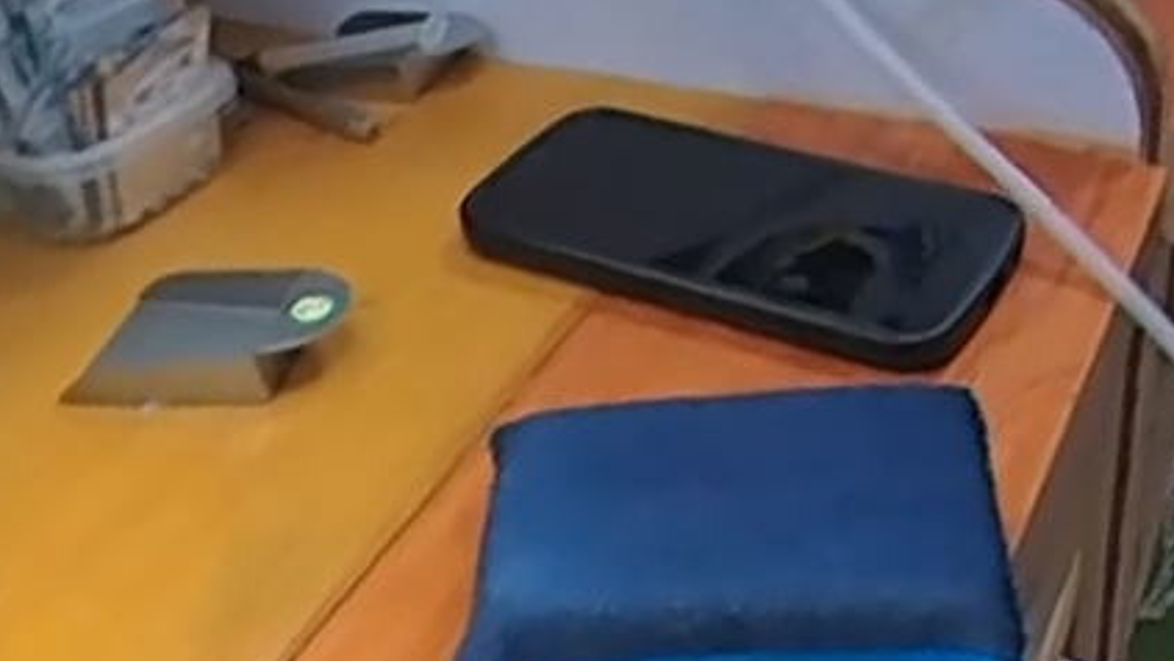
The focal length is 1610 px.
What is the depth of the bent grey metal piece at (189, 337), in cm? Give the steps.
Endpoints: (62, 397), (349, 285)
True size: about 8.6 cm
Size in pixels = sqrt((349 - 62)^2 + (397 - 285)^2) = 308 px
Distance from the camera = focal length * true size / size in pixels = 1610 * 8.6 / 308 = 45.0 cm
